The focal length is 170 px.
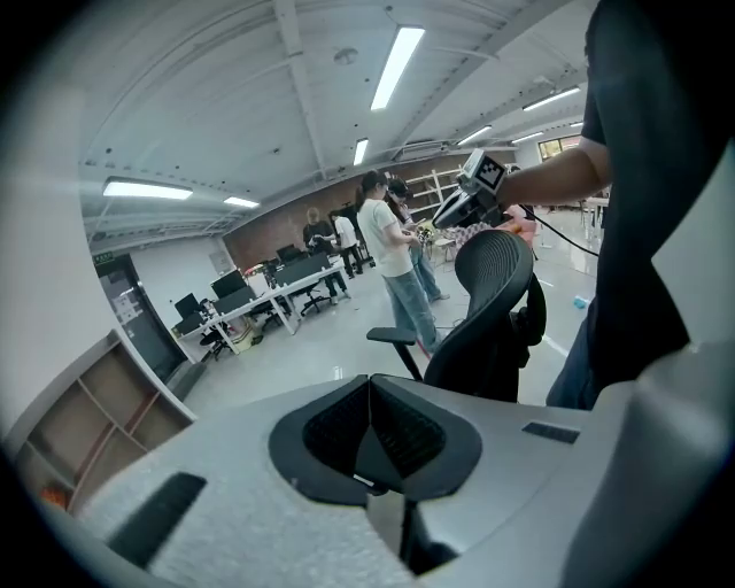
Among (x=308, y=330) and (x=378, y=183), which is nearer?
(x=378, y=183)

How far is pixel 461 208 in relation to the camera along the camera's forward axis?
31.9 cm

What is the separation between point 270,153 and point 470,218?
10.800 feet

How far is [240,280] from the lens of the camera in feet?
7.396

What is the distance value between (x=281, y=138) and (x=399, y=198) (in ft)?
6.875

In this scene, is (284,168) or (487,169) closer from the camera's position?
(487,169)

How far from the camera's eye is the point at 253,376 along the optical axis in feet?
6.397

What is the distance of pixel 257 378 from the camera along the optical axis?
1883 millimetres

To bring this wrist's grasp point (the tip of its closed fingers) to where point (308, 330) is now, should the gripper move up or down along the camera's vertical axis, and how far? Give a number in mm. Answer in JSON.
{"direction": "down", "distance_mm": 564}

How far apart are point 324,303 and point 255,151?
2.878m

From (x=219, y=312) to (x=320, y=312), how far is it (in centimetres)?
170.1

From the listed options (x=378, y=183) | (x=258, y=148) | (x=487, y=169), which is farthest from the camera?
(x=258, y=148)

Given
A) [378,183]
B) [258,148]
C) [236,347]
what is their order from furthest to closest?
[236,347] → [258,148] → [378,183]

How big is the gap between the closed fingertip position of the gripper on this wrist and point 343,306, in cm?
290.9

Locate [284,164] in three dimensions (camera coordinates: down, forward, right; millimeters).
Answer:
(-2460, 2739, -1606)

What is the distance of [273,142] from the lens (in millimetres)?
1921

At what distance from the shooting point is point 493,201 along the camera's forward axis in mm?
287

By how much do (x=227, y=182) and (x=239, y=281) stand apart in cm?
191.8

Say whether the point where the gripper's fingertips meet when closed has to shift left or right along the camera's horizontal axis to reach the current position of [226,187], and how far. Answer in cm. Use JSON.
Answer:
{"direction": "left", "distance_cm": 268.1}

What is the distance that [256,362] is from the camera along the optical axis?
2.231 metres

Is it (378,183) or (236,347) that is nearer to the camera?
(378,183)

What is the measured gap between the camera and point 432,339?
1445 mm

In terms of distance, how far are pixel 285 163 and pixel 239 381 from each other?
12.442 feet

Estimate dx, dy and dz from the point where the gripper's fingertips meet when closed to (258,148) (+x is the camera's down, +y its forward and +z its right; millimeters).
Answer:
(-2174, 1778, -1612)

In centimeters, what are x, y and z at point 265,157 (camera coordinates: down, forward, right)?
(-222.5, 221.9, -168.3)

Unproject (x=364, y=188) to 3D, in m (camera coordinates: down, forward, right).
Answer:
(-0.781, 1.209, -0.019)

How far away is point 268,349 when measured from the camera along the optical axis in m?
2.458
